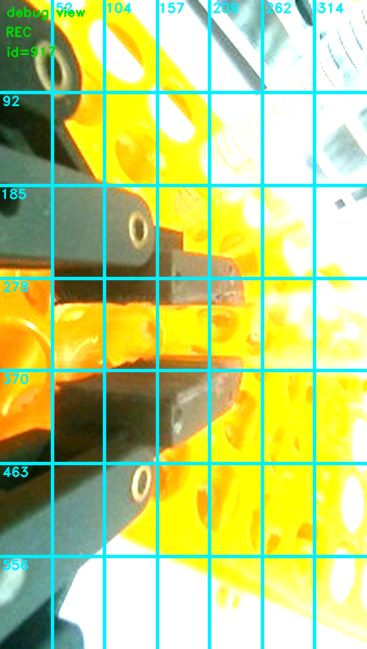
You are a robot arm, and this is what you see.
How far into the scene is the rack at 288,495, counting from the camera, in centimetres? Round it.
14

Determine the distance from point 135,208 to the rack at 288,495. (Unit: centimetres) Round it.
11

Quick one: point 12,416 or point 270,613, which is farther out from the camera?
point 270,613

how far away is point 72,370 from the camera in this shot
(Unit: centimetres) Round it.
9

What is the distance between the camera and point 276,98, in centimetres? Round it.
11

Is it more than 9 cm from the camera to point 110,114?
yes

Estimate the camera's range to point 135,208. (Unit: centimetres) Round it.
7

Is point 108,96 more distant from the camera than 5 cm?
yes

